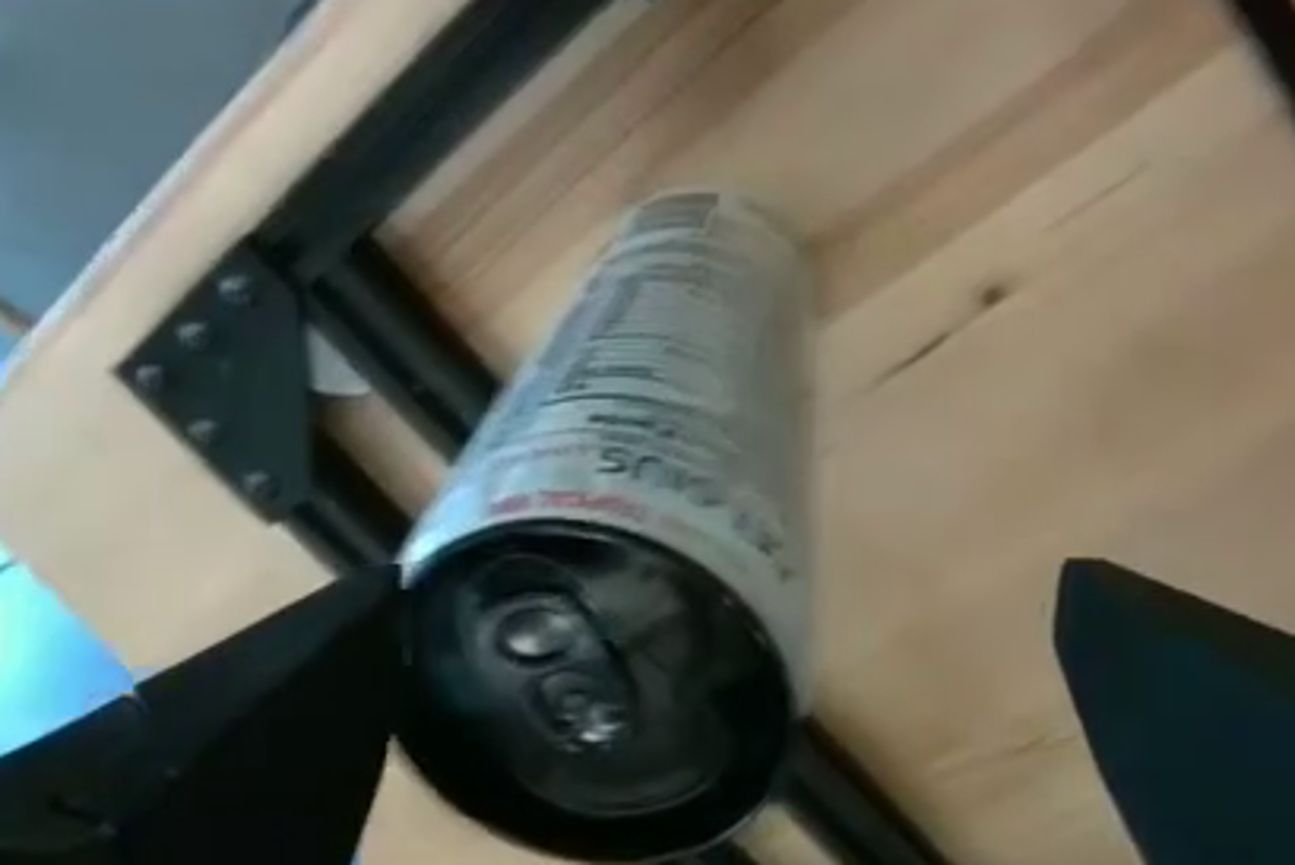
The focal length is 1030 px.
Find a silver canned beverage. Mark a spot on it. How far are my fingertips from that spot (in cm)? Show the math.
Where the fingertips would meet: at (742, 614), depth ≈ 11.0 cm
Silver canned beverage: at (609, 546), depth ≈ 11.3 cm
Ahead = object depth − fingertip depth = 11.3 − 11.0 = 0.3 cm
Right of the fingertips ≈ -1.4 cm
Down from the fingertips ≈ -0.7 cm
Total distance = √(ahead² + right² + down²) = √(0.3² + (-1.4)² + (-0.7)²) = 1.6 cm
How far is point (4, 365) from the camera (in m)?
0.306
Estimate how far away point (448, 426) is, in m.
0.270
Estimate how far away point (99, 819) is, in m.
0.058
